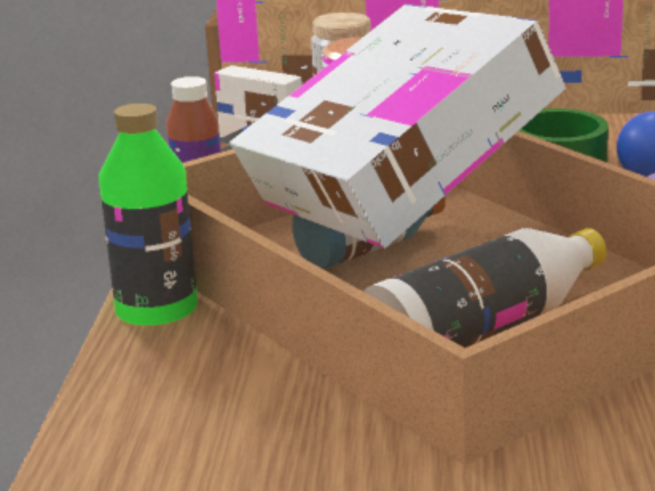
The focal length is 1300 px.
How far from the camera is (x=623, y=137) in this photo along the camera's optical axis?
1176 mm

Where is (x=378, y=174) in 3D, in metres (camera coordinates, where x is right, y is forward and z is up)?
(0.036, 0.920, 0.050)

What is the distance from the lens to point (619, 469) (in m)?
0.786

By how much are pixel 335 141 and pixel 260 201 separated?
0.192m

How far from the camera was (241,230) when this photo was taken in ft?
3.139

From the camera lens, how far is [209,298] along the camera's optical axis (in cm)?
102.5

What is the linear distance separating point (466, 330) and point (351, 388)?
0.087 meters

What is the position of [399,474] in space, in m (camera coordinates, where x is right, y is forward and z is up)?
(0.044, 0.796, -0.139)

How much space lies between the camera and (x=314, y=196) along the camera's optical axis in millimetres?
976

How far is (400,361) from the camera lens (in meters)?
0.825

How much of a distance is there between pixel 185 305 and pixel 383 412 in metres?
0.209

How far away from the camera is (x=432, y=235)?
1.107 metres

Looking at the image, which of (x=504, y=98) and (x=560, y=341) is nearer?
(x=560, y=341)

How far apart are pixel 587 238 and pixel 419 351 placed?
232 millimetres

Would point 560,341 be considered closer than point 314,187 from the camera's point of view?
Yes

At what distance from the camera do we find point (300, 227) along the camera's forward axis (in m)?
1.057

